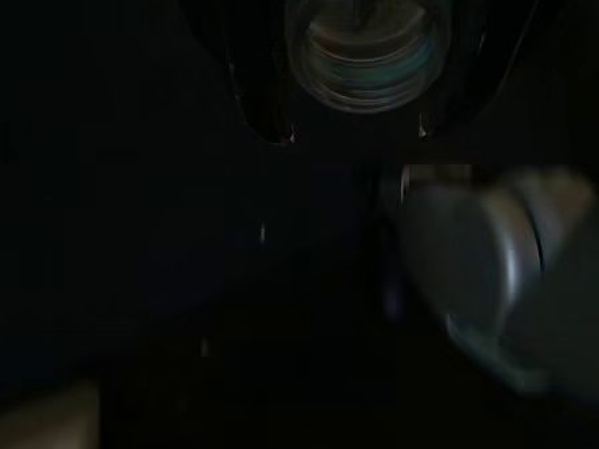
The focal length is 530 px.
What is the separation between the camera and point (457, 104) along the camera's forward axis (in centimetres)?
9.0

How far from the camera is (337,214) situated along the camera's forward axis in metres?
0.62

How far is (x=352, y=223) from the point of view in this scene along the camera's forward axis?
2.026 feet

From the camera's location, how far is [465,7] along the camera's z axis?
77 millimetres

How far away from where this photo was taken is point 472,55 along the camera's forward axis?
81 mm

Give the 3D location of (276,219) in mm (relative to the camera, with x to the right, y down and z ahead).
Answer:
(-25, -6, 624)

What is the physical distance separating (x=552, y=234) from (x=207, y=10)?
22.2 cm

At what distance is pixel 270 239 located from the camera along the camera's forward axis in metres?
0.62

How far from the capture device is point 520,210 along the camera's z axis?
26.4 cm

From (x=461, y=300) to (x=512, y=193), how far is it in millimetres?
69

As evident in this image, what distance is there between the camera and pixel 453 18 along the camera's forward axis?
0.264ft

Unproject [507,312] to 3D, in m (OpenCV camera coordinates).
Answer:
(0.102, 0.043, 0.267)

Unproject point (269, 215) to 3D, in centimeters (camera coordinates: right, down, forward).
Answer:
(-3.3, -1.1, 62.0)

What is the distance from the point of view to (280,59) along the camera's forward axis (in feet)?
0.26
